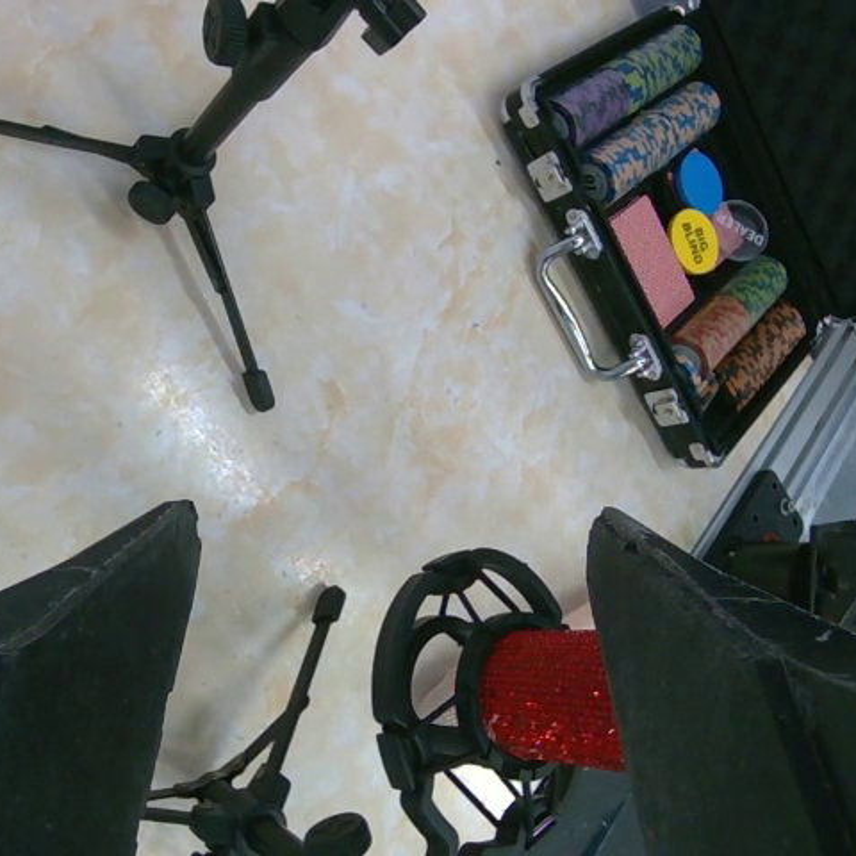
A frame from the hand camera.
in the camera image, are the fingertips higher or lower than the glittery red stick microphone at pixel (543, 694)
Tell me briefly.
The fingertips are higher in the camera image.
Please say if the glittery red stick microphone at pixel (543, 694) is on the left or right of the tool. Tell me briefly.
Right for the glittery red stick microphone at pixel (543, 694).
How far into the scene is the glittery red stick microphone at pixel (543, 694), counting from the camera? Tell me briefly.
Depth: 226 mm.
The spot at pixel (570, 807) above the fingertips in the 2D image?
No.
